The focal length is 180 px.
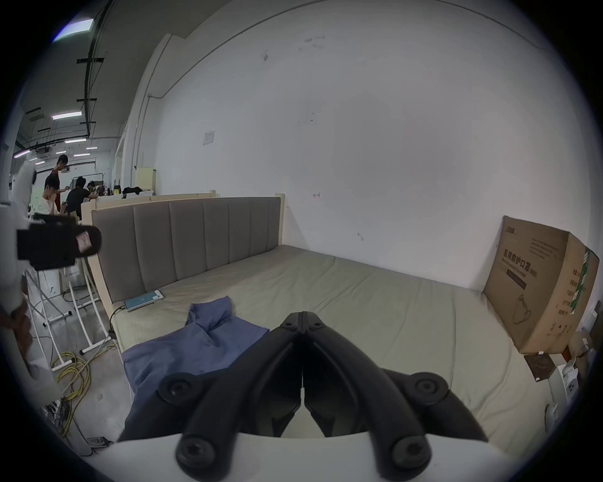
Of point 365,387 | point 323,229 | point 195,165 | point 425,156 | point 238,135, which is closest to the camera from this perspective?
point 365,387

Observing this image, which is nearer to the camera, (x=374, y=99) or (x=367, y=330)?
(x=367, y=330)

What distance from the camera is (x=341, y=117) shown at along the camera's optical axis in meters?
0.97

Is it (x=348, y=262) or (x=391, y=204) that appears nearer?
(x=391, y=204)

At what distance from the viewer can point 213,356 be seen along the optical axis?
0.35 metres

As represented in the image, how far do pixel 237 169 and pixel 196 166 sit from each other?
0.81 metres

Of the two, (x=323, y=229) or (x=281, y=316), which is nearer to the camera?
(x=281, y=316)

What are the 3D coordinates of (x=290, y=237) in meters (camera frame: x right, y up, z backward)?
(-0.081, 0.027, -1.337)

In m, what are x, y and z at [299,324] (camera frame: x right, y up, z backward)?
(-0.001, -0.046, -0.092)

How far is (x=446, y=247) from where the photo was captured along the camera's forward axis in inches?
32.46

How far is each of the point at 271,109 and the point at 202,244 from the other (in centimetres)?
119.3

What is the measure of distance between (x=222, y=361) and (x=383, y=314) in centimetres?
54.7

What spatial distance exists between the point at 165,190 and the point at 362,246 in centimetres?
310.6

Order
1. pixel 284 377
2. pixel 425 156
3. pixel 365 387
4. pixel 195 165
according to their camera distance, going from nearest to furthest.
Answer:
pixel 365 387
pixel 284 377
pixel 425 156
pixel 195 165

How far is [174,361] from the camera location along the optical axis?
0.29 metres

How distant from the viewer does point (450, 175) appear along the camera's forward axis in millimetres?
735

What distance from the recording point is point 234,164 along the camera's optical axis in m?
1.48

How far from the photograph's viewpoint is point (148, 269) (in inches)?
20.75

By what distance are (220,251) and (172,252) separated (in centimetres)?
27.2

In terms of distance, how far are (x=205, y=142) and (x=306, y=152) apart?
4.408ft

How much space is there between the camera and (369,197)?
1007 millimetres

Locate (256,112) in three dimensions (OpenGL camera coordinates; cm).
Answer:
(-38.8, 111.6, -125.8)

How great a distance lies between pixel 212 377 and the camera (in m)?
0.05
